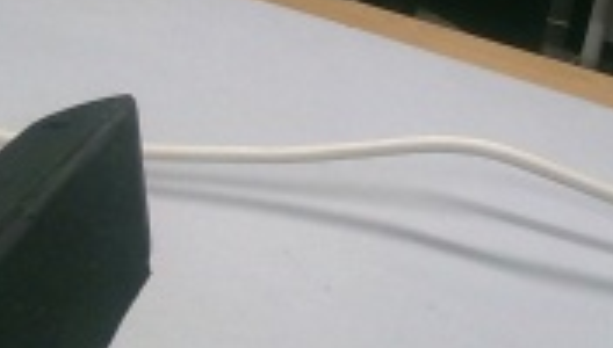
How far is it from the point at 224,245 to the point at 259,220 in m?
0.022

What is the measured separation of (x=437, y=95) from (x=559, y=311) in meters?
0.183

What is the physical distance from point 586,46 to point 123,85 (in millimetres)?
1625

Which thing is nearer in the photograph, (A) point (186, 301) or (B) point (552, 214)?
(A) point (186, 301)

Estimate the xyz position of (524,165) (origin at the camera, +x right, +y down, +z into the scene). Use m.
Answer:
(0.093, -0.004, 0.316)

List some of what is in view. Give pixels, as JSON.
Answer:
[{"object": "cable", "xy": [423, 147]}]

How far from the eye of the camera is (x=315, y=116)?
405 mm

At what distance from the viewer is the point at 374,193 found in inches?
13.65

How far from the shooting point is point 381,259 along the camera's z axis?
1.006 feet

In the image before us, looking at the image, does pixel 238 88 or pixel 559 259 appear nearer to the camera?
pixel 559 259

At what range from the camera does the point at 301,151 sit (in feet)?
1.063

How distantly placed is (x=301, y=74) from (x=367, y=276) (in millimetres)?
183

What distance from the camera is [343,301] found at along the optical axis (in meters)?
0.284

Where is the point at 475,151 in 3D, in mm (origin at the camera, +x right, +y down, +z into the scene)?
(73, -10, 319)

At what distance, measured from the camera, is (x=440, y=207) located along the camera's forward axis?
342mm

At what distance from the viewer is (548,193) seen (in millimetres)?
358

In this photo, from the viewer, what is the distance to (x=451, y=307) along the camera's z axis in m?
0.286

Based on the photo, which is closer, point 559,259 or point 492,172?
point 559,259
